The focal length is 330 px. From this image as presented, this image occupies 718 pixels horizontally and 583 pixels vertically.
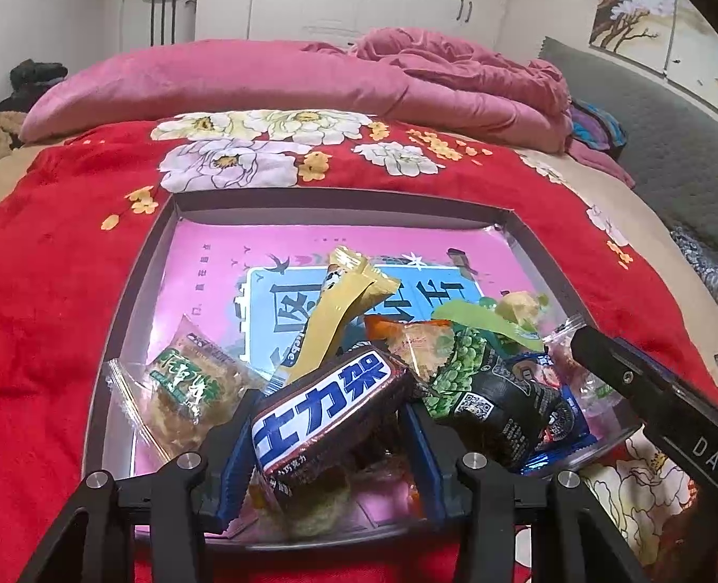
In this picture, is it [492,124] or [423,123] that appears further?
[492,124]

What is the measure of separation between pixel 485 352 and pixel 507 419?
32 millimetres

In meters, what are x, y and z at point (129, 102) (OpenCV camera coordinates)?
(-0.368, -0.325, 0.374)

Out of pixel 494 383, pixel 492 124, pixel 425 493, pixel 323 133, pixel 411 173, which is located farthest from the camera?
pixel 492 124

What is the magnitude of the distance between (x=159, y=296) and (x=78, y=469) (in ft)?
0.378

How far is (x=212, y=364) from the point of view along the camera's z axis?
12.5 cm

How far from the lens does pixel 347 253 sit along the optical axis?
161 mm

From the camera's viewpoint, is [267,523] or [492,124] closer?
[267,523]

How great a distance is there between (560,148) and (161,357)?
3.861 ft

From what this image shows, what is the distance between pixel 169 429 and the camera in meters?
0.104

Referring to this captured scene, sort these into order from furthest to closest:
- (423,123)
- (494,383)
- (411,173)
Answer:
1. (423,123)
2. (411,173)
3. (494,383)

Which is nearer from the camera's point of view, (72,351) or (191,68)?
(72,351)

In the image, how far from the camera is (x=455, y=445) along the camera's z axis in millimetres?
85

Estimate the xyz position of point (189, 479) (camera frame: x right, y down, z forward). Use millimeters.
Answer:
(-42, 46, 63)

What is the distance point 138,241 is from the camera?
20.6 centimetres

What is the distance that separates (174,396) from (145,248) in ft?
0.360

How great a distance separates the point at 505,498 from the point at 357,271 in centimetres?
11.6

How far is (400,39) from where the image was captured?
2.350ft

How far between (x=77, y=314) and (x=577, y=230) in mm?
504

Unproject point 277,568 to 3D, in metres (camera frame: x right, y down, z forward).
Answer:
(-0.031, 0.111, 0.093)

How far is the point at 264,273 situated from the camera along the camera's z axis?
0.208 m

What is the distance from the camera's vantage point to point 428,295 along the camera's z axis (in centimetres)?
22.2

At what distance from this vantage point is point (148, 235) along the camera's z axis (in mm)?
175
